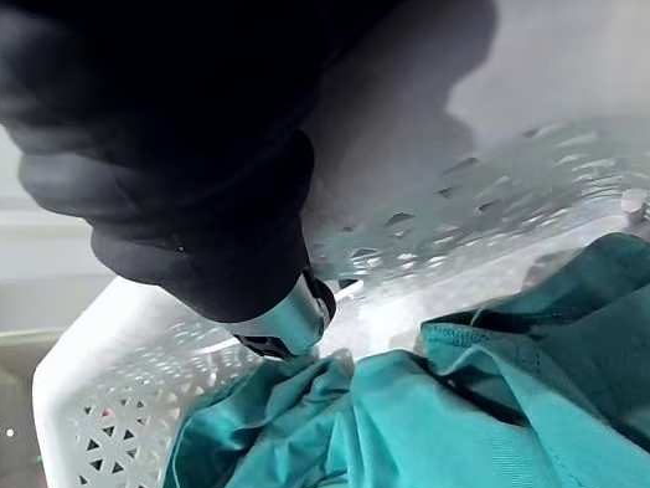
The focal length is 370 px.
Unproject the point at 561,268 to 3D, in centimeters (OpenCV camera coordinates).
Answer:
(9.8, 1.1, 16.2)

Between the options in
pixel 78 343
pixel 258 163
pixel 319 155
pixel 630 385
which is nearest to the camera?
pixel 258 163

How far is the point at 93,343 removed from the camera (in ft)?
0.47

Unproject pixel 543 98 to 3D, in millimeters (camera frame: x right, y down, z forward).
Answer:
(42, -28, 77)

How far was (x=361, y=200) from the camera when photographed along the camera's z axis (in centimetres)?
8.6

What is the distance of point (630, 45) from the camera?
0.227 ft

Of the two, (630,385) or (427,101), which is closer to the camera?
(427,101)

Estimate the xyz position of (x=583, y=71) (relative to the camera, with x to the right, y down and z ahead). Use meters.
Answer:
(0.047, -0.031, 0.073)

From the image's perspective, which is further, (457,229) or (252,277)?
(457,229)

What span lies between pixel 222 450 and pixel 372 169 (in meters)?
0.19

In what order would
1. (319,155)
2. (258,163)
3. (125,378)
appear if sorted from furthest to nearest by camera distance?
(125,378), (319,155), (258,163)

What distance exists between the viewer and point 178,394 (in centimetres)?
22.2

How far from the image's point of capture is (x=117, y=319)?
12.9 centimetres

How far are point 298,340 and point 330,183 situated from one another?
43mm

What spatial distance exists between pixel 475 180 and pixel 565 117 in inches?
0.82

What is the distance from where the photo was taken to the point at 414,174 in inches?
3.30

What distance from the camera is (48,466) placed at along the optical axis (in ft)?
0.55

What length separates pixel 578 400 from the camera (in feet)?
0.35

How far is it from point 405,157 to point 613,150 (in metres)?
0.06

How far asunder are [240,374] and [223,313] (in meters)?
0.17

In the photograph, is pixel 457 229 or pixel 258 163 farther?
pixel 457 229

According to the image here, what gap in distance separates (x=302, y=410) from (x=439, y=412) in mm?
103

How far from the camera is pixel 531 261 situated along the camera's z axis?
18.1cm
